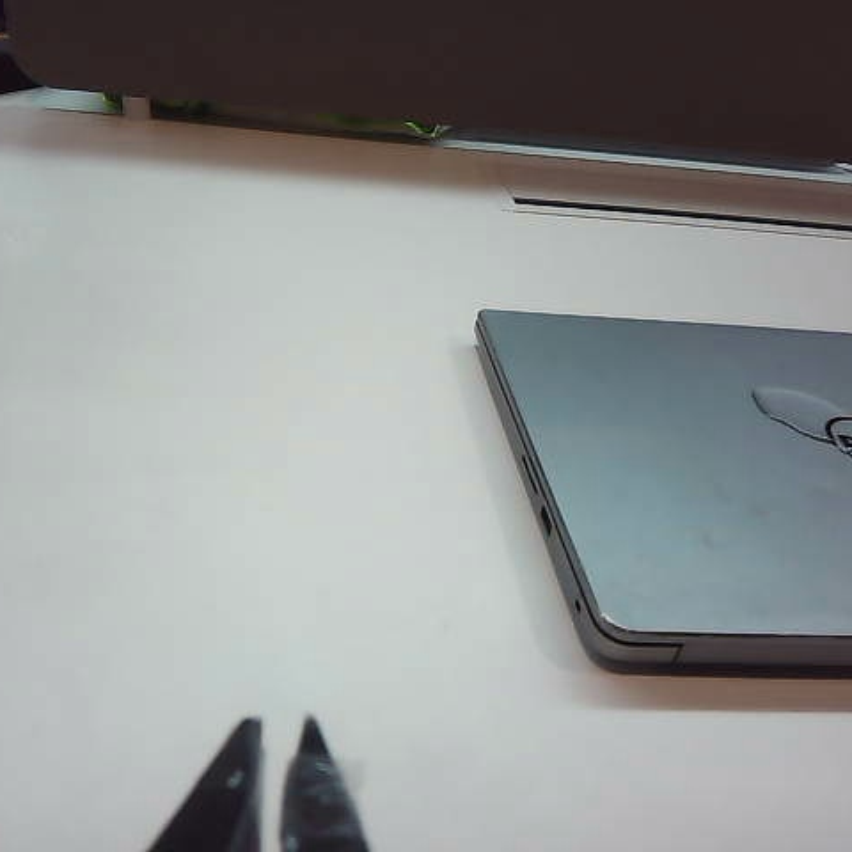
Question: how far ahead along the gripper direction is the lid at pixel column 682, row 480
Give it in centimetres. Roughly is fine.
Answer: 21

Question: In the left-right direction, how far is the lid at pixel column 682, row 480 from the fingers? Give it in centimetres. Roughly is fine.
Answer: right: 14

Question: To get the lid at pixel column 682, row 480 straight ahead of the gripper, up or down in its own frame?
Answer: down

